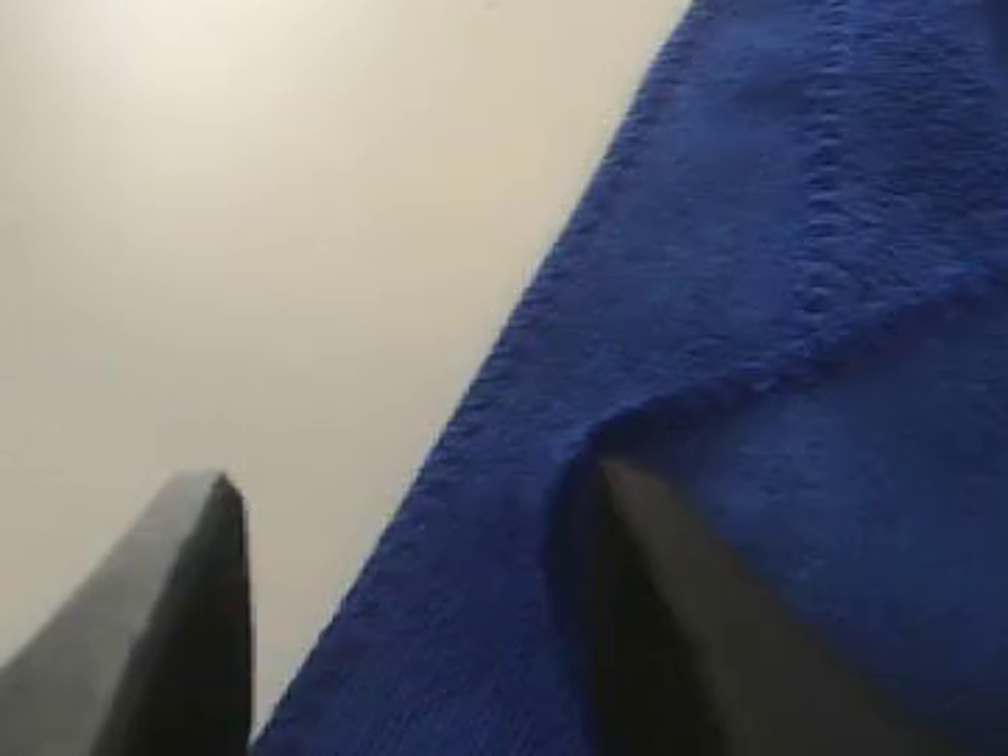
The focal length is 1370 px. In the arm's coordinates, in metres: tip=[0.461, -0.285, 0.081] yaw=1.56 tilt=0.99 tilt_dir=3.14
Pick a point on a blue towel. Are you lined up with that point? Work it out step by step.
Blue towel: at (920, 271)
Where the gripper would land if it went straight down: (411, 752)
Offset right in the image ~ 0.074 m
Offset up in the image ~ 0.067 m
Image right, in the arm's axes = (cos(yaw), sin(yaw)) = (cos(1.56), sin(1.56)) = (0.011, 1.000)
Image up, in the arm's axes = (-sin(yaw), cos(yaw)) = (-1.000, 0.011)
Move = offset right * image right + offset up * image up = 0.074 * (0.011, 1.000) + 0.067 * (-1.000, 0.011) = (-0.066, 0.075) m
New position = tip + move = (0.461, -0.285) + (-0.066, 0.075) = (0.395, -0.210) m
Length of the move = sqrt((-0.066)**2 + 0.075**2) = 0.100 m
Lined up (within 0.02 m)? 0.100 >= 0.02, so no
